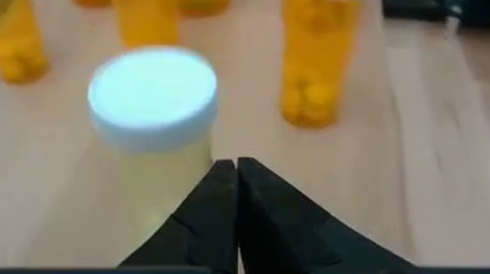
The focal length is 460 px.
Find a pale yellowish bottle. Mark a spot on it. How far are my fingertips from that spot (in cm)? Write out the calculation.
Where the fingertips would meet: at (234, 179), depth ~ 11.0 cm
Pale yellowish bottle: at (154, 86), depth ~ 10.3 cm
Forward = object depth - fingertip depth = 10.3 - 11.0 = -0.7 cm
Right of the fingertips ~ -1.9 cm
Down from the fingertips ~ -2.2 cm
Straight-line distance = sqrt(forward**2 + right**2 + down**2) = sqrt((-0.7)**2 + (-1.9)**2 + (-2.2)**2) = 3.0 cm
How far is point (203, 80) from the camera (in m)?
0.103
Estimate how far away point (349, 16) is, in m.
0.140
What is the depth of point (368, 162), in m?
0.153
